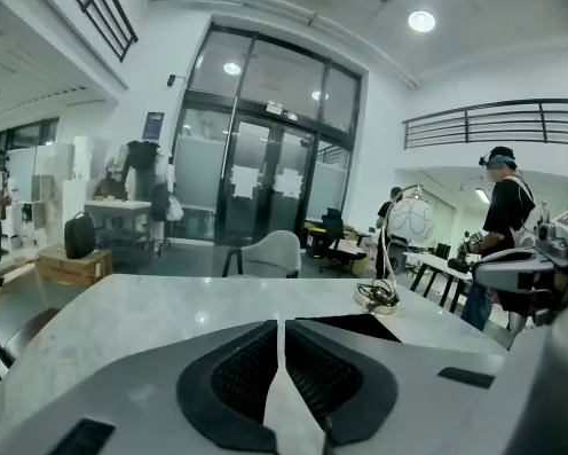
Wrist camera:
[INFO] distance from pixel [332, 100] to pixel [276, 188] (cm): 235
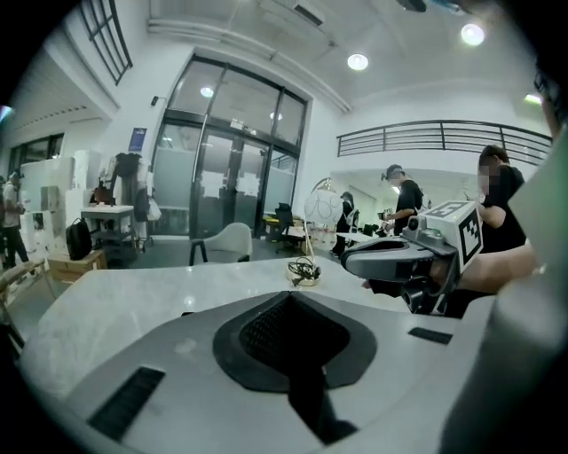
[INFO] distance from pixel [294, 163] to pixel [389, 164] (cm): 253
